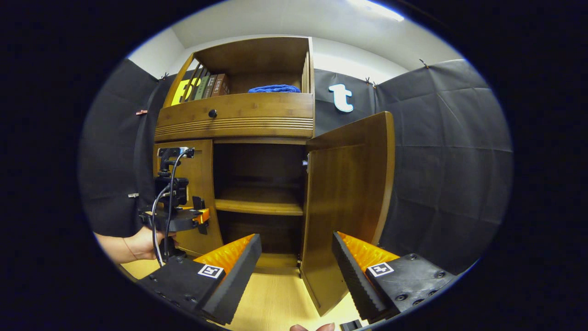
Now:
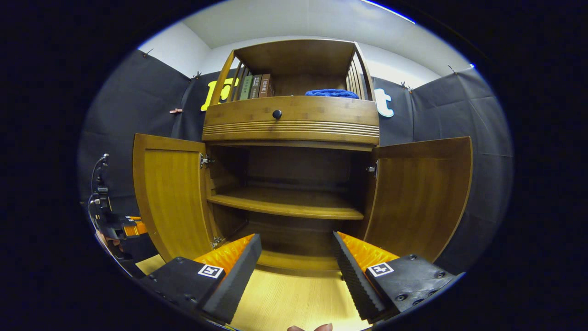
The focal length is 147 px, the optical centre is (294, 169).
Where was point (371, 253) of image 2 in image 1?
on the gripper
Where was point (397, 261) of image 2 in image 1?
on the gripper
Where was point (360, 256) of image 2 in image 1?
on the gripper
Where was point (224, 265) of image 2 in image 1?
on the gripper
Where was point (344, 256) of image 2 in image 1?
on the gripper
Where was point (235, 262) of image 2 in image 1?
on the gripper
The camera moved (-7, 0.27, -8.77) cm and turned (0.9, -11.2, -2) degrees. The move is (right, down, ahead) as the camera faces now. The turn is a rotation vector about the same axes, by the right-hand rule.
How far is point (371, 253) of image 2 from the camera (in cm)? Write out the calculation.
Same point in image 1: it moves with the camera, so can't triangulate
Depth ~ 8.7 cm
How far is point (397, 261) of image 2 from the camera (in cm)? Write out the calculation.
Same point in image 1: it moves with the camera, so can't triangulate
Depth ~ 5.9 cm
